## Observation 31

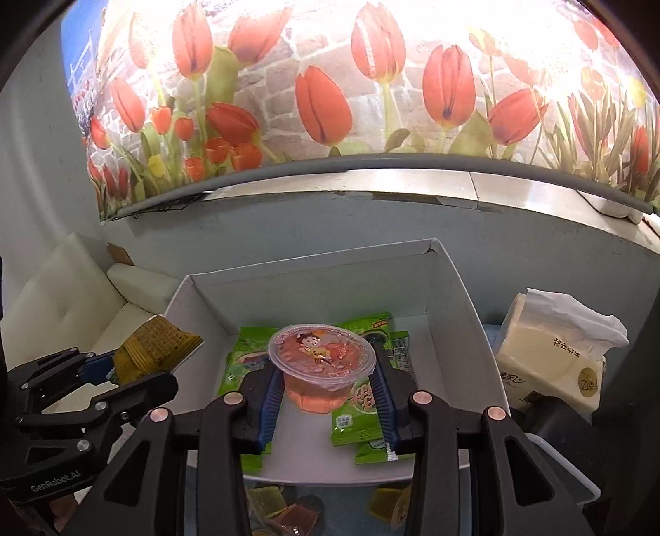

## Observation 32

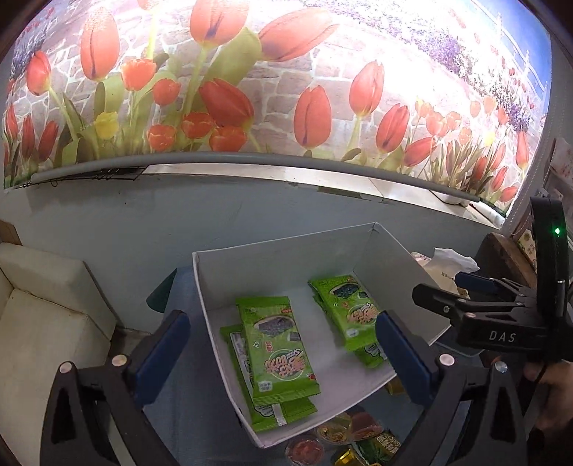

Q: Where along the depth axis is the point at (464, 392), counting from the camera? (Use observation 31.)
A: 7.0 inches.
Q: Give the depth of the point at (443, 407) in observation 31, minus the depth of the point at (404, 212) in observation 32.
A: -14.9 inches.
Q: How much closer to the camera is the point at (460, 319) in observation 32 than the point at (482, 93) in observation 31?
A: 2.7 inches.
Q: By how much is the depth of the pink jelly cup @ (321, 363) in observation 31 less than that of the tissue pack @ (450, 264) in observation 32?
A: 7.9 inches.
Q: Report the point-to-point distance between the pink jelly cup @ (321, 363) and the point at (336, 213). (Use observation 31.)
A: 11.5 inches.
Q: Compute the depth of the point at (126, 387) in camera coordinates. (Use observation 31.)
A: 3.6 inches.
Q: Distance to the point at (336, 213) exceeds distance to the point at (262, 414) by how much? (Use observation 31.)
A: 11.3 inches.
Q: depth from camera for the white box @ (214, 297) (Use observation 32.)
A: 11.3 inches.
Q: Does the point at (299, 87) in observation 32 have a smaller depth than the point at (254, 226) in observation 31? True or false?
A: True.
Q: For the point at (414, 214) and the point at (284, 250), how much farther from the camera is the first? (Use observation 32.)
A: 6.3 inches.
